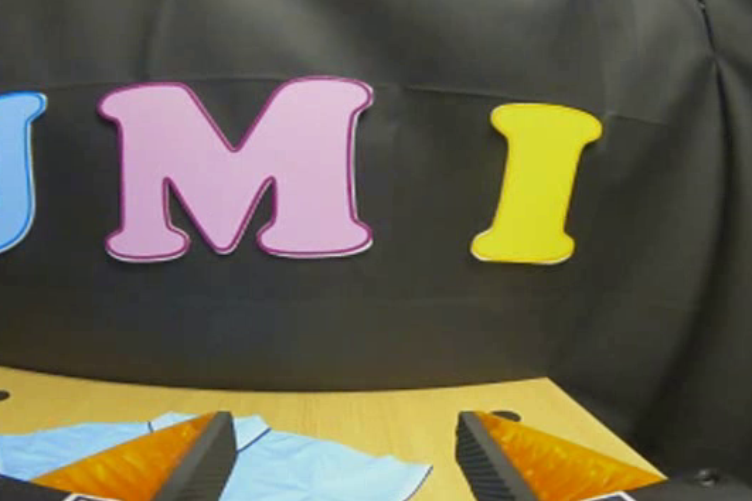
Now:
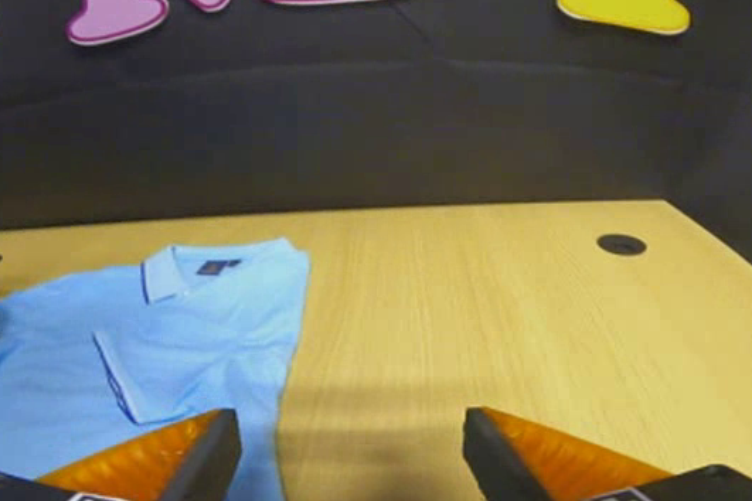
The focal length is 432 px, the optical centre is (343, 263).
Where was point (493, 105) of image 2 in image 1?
[414, 324]
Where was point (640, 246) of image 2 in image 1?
[519, 418]
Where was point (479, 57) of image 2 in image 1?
[406, 292]
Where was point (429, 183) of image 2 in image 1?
[363, 377]
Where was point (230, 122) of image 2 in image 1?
[220, 328]
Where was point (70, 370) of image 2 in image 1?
hidden
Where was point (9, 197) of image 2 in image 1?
[8, 342]
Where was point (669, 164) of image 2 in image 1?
[552, 350]
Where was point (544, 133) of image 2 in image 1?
[452, 340]
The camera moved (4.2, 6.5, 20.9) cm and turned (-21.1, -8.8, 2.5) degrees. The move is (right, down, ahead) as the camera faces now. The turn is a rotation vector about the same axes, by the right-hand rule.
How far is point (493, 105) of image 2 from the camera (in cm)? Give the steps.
Same point in image 1: (414, 324)
Lens distortion: too large to triangulate
Depth ≈ 44.9 cm
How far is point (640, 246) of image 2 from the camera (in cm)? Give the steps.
Same point in image 1: (519, 418)
Lens distortion: too large to triangulate
Depth ≈ 42.2 cm
